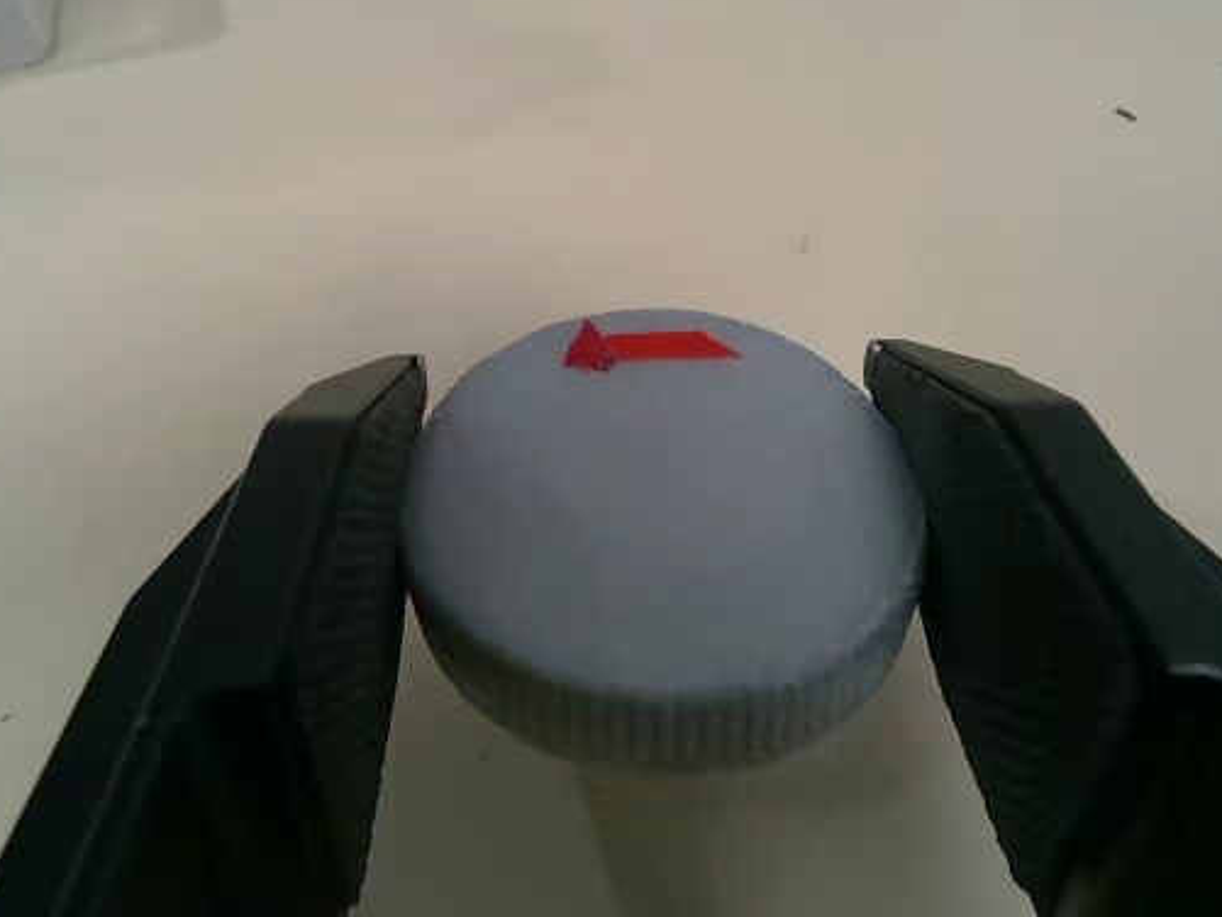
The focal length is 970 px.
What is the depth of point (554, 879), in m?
0.09
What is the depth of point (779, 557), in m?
0.08
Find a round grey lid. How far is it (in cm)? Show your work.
Location: (662, 537)
Edge pixels: (403, 540), (923, 540)
Size in pixels = 923 − 403 = 520 px
Real size ≈ 4.4 cm
Distance from the camera = focal length × real size ÷ size in pixels = 970 × 4.4 ÷ 520 = 8.2 cm
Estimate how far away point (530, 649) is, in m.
0.07
